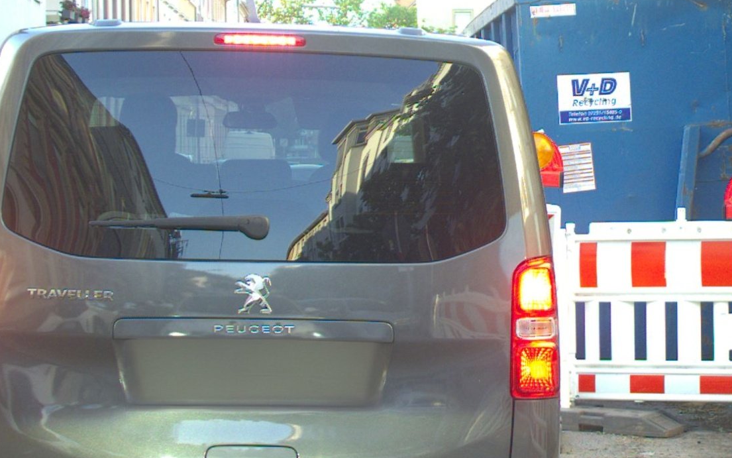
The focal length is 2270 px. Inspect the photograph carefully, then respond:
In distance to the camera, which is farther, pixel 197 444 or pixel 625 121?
pixel 625 121

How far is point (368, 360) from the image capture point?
633cm

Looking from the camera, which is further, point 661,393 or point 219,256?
point 661,393

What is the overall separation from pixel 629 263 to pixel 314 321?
6.36 meters

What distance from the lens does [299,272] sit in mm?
6381

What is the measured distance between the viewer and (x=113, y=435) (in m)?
6.34

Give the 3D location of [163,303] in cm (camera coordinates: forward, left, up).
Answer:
(632, 56, -21)

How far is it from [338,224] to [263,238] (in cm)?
29

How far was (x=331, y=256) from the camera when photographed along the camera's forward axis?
6281 millimetres

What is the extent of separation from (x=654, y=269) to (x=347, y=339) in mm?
6338

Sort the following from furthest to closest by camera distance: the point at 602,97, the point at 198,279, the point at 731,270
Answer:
the point at 602,97
the point at 731,270
the point at 198,279

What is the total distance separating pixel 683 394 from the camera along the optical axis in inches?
489

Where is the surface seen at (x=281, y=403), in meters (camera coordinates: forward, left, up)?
(6.40, 0.24, -0.49)

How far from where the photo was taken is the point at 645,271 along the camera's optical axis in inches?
491

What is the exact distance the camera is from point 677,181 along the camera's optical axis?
13769 mm

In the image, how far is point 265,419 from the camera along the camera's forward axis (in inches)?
250

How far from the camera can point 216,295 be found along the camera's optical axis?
20.7 feet

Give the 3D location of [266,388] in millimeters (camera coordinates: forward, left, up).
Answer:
(6383, 278, -442)

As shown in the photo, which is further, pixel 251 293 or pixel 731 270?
pixel 731 270

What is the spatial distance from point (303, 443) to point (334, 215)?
0.64 m

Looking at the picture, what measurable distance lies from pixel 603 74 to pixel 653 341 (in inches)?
65.0

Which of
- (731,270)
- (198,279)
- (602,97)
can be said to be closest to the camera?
(198,279)

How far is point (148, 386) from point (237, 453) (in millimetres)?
307
